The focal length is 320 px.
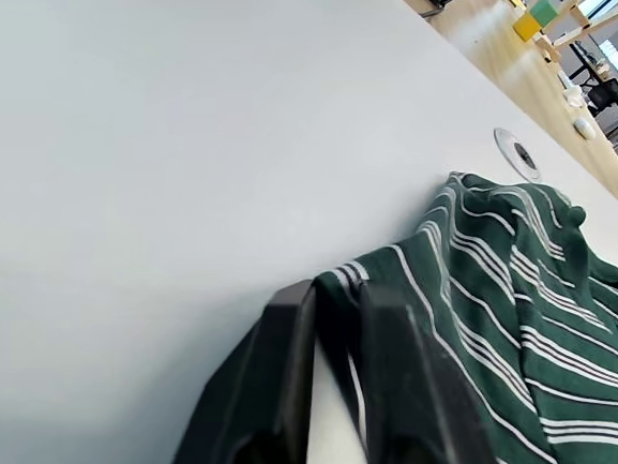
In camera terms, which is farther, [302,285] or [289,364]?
[302,285]

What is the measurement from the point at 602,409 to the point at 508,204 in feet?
0.35

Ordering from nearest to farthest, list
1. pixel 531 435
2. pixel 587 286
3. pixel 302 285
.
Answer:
pixel 302 285 < pixel 531 435 < pixel 587 286

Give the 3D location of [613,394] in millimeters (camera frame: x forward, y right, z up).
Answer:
(152, 157, -84)

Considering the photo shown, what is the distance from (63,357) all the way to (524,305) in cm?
17.7

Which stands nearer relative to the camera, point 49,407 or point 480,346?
point 49,407

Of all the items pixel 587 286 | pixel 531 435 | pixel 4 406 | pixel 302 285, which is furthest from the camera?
pixel 587 286

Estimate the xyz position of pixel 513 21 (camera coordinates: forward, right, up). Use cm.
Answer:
(84.6, 52.8, 54.0)

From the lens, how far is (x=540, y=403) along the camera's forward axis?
125 mm

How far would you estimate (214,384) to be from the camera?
60 mm

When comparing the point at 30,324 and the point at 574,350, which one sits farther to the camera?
the point at 574,350

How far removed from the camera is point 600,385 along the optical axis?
0.15m

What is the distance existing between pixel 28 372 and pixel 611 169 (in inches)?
34.63

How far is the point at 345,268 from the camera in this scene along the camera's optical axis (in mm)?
107

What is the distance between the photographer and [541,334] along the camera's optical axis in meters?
0.15

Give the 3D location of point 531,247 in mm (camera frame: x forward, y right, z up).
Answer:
(177, 127, -8)

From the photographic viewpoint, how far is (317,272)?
0.353 feet

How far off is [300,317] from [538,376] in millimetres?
127

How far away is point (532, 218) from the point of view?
7.37 inches

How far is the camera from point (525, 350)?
0.14 meters

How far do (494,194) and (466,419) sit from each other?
0.15 m

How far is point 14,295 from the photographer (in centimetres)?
6.5

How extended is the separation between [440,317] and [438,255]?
0.088ft
